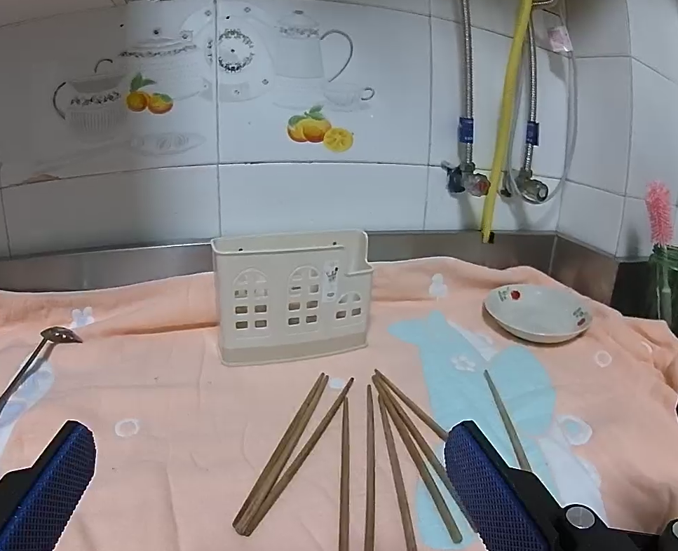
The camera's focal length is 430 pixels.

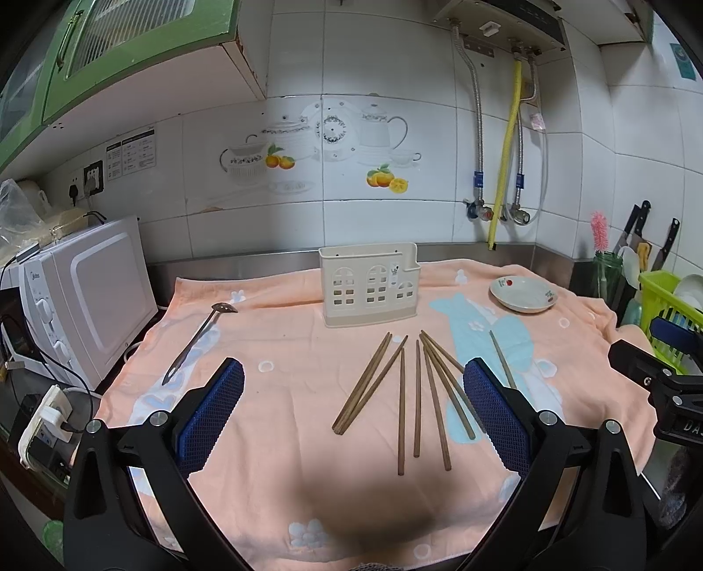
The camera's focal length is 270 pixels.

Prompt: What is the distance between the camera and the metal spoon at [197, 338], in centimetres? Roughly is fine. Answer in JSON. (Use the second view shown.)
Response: {"value_cm": 44}

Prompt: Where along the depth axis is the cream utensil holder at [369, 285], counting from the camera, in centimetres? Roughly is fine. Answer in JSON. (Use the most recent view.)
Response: {"value_cm": 50}

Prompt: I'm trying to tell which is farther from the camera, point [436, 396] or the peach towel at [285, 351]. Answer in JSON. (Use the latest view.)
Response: {"value": "peach towel at [285, 351]"}

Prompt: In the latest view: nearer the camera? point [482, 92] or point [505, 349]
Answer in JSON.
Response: {"value": "point [505, 349]"}

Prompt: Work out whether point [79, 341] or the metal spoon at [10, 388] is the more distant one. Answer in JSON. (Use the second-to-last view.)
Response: {"value": "point [79, 341]"}

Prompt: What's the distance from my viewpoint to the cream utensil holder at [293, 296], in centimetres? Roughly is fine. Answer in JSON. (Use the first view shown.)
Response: {"value_cm": 49}

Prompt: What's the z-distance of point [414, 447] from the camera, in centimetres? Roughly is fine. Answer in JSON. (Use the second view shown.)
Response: {"value_cm": 26}

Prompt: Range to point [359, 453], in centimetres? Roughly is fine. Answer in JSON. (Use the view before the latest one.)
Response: {"value_cm": 37}

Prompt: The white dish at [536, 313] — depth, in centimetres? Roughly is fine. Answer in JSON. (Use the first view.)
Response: {"value_cm": 67}

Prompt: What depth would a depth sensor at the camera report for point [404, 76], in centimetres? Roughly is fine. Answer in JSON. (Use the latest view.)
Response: {"value_cm": 49}

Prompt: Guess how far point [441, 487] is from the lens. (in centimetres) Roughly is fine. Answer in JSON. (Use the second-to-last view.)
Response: {"value_cm": 33}

